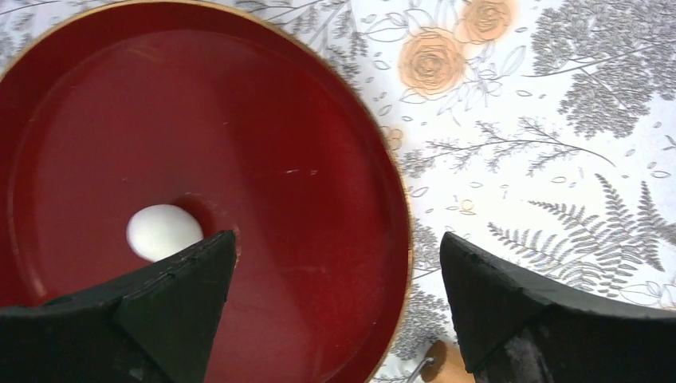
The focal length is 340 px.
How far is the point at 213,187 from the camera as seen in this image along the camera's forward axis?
9.32 inches

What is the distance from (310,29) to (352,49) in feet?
0.096

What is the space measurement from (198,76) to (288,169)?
85mm

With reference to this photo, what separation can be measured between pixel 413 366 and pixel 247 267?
0.456ft

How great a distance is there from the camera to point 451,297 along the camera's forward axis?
131 mm

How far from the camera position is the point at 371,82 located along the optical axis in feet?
0.712

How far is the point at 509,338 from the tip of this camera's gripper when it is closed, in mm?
80

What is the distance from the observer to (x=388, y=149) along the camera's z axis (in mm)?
200

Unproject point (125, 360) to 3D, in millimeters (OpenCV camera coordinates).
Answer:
(-47, 36, 74)

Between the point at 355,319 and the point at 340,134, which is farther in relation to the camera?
the point at 355,319

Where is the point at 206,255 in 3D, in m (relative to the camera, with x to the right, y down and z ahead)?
(-0.046, 0.021, 0.118)

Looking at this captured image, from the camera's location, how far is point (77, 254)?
0.254m

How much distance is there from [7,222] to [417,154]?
0.979ft

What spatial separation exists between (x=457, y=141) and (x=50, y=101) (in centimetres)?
27.7

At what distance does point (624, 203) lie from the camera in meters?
0.215

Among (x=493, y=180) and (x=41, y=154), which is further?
(x=41, y=154)

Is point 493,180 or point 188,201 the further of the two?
point 188,201

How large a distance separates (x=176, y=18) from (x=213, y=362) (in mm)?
242

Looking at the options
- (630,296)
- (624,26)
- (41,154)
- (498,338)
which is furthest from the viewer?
(41,154)

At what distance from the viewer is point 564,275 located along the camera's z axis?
225 millimetres

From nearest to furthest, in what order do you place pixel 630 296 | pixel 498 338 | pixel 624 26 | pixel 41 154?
1. pixel 498 338
2. pixel 624 26
3. pixel 630 296
4. pixel 41 154

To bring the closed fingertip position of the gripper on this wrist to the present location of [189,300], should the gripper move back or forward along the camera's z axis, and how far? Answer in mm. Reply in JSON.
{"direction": "back", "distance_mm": 45}

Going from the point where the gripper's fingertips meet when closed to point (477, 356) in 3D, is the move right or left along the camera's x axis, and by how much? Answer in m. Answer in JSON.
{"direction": "right", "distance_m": 0.045}

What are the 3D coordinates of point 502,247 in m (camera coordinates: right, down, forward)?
(0.108, 0.035, 0.226)

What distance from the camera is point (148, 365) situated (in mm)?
83

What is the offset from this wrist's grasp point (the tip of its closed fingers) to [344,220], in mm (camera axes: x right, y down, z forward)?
(6, -2, 81)

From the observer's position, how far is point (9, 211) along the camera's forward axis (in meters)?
0.249
